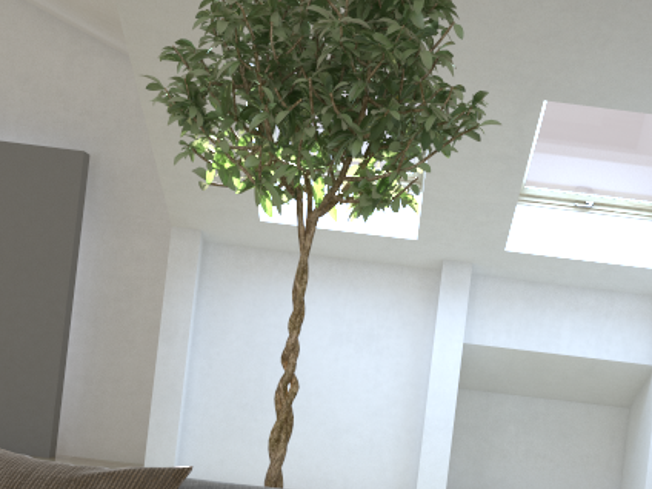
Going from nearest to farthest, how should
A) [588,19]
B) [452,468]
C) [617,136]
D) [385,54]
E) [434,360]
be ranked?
[385,54], [588,19], [617,136], [434,360], [452,468]

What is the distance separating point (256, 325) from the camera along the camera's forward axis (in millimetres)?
9518

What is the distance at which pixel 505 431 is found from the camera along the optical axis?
10.2 metres

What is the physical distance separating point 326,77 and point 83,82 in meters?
7.77

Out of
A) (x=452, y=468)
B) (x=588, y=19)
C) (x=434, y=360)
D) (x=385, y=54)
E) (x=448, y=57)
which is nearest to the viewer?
(x=385, y=54)

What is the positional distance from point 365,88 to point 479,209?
5511 mm

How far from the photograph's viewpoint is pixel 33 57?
10626mm

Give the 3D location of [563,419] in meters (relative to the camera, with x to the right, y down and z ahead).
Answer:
(1.80, 1.32, 10.18)

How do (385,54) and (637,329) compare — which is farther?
(637,329)

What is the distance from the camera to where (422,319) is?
9.46m

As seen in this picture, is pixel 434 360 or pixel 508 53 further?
pixel 434 360

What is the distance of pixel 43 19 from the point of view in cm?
1065

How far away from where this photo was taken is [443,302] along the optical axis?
9293 mm

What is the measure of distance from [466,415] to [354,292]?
1477 millimetres

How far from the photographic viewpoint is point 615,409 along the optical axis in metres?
10.2

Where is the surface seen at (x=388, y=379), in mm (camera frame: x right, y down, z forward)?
(432, 934, 9436)

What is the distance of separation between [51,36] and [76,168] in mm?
1106

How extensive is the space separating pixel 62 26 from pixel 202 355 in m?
2.84

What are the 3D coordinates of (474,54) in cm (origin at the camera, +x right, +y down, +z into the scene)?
(77, -97, 714)

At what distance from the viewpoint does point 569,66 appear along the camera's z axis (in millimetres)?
7107

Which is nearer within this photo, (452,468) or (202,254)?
(202,254)

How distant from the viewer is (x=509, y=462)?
10.2 m

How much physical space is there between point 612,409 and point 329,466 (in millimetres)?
2299
